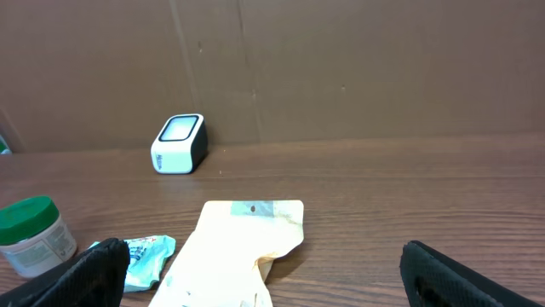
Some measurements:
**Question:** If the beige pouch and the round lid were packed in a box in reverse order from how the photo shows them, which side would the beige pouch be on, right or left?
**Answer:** left

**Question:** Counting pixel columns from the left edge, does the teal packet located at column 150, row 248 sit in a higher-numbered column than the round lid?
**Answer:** yes

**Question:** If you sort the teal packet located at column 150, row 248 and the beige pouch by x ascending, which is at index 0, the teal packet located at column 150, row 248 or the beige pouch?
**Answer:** the teal packet

